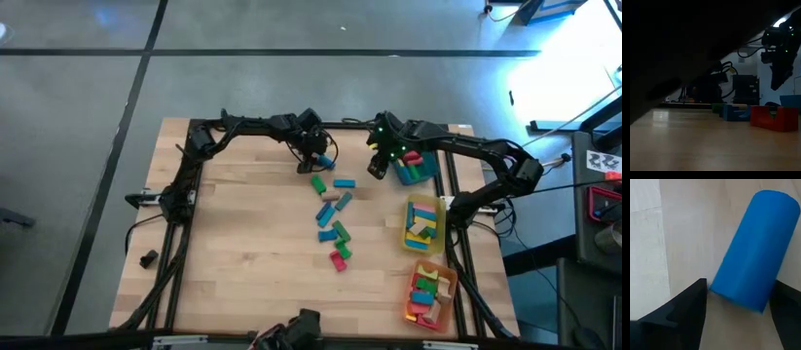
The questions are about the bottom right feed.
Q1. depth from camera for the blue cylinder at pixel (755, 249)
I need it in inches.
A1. Roughly 3.4 inches from the viewpoint.

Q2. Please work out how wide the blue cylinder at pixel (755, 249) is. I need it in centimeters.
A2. I'd say 2.7 centimeters.

